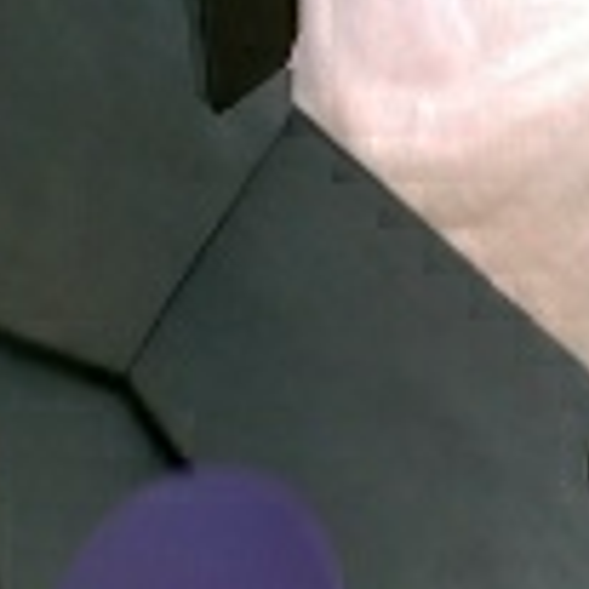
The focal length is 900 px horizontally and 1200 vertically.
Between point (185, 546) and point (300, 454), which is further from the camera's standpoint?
point (300, 454)

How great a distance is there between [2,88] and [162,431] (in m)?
0.144

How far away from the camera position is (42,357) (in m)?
0.450

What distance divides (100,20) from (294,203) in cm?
13.9

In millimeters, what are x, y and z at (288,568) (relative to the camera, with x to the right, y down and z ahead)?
(-1, 33, 143)

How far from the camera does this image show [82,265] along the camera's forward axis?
46.6cm

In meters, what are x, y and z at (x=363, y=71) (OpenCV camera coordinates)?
(0.054, -0.127, 0.703)

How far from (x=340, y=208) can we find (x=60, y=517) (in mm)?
263

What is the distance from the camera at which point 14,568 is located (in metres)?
0.300

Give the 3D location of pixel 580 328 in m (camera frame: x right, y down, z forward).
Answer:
(0.179, 0.016, 0.549)

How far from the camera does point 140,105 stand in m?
0.513

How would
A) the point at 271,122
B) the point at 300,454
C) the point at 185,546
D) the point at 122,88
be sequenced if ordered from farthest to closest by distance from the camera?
the point at 271,122 > the point at 122,88 > the point at 300,454 > the point at 185,546

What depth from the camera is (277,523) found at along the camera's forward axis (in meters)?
0.148

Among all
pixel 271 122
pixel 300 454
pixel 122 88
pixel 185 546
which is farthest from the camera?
pixel 271 122

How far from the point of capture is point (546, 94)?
0.606 metres

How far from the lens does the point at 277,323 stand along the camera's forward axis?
49.9 centimetres

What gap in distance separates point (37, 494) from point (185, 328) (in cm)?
16.4

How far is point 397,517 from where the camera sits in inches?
16.35

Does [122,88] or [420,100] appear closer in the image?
[122,88]

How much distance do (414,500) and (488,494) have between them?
3.6 cm

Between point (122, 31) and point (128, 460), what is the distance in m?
0.185

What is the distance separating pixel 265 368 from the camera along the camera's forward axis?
47.8 cm
